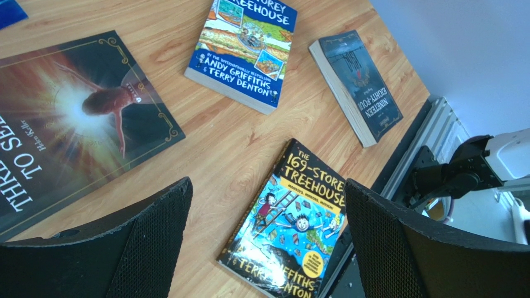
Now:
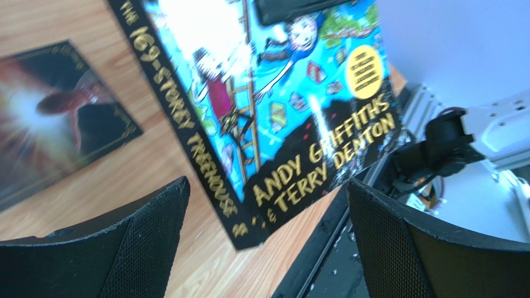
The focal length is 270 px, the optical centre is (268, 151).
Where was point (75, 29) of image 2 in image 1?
[119, 15]
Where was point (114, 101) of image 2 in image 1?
[158, 101]
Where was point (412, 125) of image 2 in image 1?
[431, 138]
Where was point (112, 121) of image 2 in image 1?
[156, 123]
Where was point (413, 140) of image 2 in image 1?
[432, 157]
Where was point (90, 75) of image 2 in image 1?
[136, 71]
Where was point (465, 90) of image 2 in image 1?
[485, 110]
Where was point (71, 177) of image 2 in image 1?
[114, 181]
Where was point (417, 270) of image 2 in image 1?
on the gripper
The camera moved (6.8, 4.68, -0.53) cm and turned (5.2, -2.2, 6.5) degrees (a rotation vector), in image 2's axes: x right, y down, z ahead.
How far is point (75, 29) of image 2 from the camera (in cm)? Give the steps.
In image 1: (119, 15)
Lens distortion: small
Without the rotation = (119, 15) rotated by (-5.2, 2.2, -6.5) degrees = (125, 63)
Shift in x = 125 − 75 = 50 px
Pixels from centre = 125 − 268 = -143 px
Depth = (focal length × move right − pixels from centre × move ahead) ÷ shift = (270 × 6.8 − (-143) × (-0.53)) ÷ 50 = (1836 − 75.79) ÷ 50 = 1760.21 ÷ 50 = 35.2 cm
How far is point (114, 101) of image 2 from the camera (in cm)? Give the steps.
In image 1: (158, 101)
Lens distortion: small
Without the rotation = (158, 101) rotated by (-5.2, 2.2, -6.5) degrees = (168, 138)
Shift in x = 168 − 114 = 54 px
Pixels from centre = 168 − 268 = -100 px
Depth = (focal length × move right − pixels from centre × move ahead) ÷ shift = (270 × 6.8 − (-100) × (-0.53)) ÷ 54 = (1836 − 53) ÷ 54 = 1783 ÷ 54 = 33.0 cm
